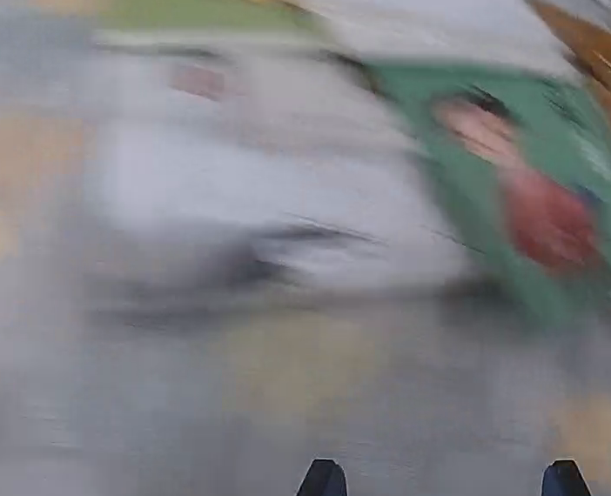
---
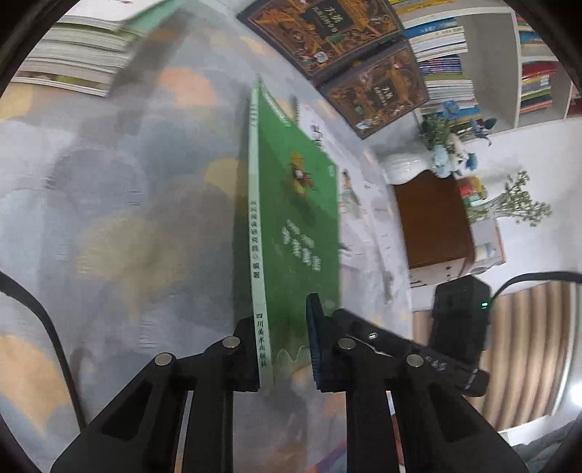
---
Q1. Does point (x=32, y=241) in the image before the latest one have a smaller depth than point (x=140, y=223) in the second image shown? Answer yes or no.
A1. no

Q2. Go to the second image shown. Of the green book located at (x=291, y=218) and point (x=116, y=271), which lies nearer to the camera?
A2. point (x=116, y=271)

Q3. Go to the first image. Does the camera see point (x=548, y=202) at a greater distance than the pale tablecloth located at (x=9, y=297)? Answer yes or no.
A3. yes

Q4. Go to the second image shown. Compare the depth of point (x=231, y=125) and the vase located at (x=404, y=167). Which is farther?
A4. vase located at (x=404, y=167)

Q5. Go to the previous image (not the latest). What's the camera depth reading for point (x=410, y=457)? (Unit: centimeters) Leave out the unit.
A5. 17.9

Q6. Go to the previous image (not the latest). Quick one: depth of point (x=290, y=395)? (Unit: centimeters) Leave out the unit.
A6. 17.9

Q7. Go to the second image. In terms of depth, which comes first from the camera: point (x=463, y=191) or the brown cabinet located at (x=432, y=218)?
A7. brown cabinet located at (x=432, y=218)

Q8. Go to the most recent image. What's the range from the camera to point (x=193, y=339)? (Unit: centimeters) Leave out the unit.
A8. 10.3

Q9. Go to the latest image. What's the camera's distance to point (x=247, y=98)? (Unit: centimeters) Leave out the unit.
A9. 18.6

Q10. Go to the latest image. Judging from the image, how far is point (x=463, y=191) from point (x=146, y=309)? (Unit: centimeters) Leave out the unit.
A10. 110.8

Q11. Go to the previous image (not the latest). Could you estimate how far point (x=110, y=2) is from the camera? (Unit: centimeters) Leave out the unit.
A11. 24.3

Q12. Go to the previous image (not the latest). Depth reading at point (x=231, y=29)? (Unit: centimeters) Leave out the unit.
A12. 23.1

